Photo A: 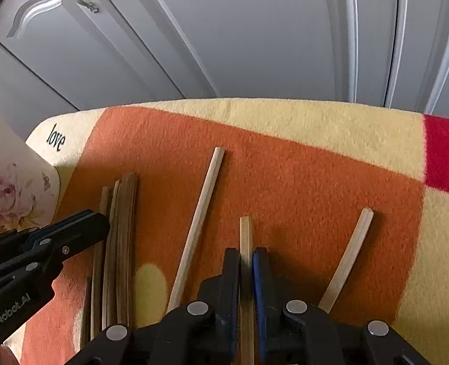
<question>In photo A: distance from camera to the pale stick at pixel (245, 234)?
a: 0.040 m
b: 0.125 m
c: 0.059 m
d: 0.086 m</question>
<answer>b</answer>
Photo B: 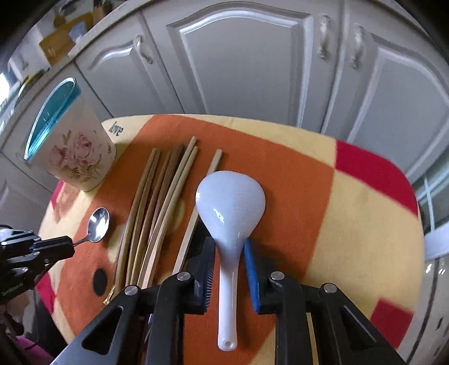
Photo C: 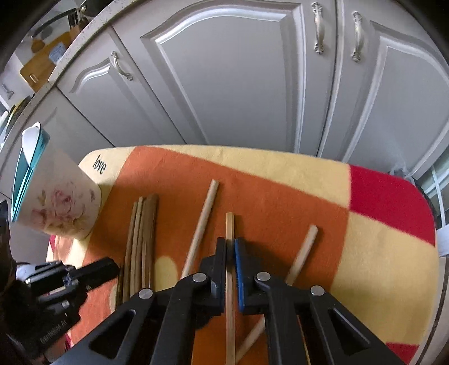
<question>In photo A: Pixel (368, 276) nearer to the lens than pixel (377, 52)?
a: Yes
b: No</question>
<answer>a</answer>
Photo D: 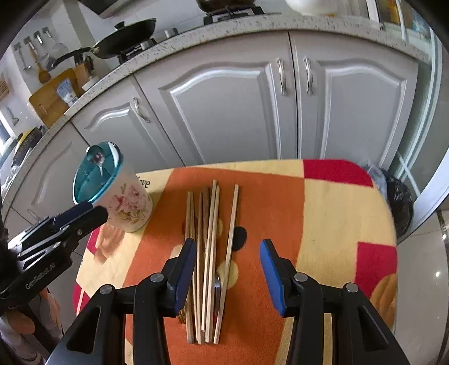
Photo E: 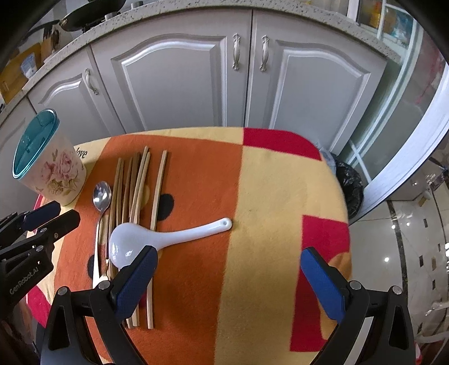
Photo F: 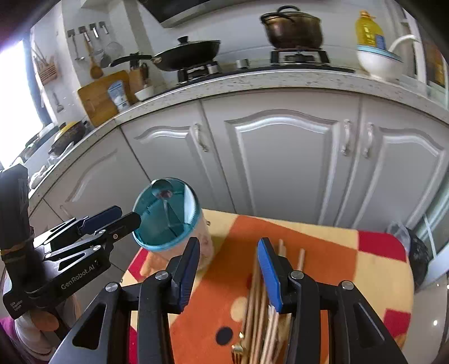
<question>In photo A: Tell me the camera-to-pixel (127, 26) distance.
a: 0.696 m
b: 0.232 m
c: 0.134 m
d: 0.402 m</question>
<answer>d</answer>
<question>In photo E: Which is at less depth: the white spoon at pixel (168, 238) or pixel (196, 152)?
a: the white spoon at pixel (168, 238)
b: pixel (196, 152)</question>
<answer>a</answer>
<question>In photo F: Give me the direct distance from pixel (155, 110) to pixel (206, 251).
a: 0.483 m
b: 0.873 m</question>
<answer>a</answer>
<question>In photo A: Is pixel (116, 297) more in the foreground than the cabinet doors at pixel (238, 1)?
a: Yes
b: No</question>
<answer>a</answer>
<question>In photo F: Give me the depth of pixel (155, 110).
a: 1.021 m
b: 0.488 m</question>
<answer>b</answer>
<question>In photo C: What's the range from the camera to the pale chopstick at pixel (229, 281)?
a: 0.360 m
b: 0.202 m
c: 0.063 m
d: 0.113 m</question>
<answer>d</answer>
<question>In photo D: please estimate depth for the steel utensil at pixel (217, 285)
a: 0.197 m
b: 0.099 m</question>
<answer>a</answer>
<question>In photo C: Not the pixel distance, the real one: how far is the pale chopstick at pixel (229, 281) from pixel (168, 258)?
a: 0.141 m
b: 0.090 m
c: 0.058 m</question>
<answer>c</answer>
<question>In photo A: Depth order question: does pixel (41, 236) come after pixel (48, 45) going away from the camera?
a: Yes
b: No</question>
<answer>b</answer>
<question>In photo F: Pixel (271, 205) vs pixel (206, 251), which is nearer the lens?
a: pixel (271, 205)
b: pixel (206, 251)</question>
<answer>b</answer>
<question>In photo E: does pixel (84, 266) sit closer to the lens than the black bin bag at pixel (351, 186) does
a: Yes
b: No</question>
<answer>a</answer>
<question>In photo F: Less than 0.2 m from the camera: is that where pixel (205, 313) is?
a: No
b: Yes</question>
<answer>a</answer>
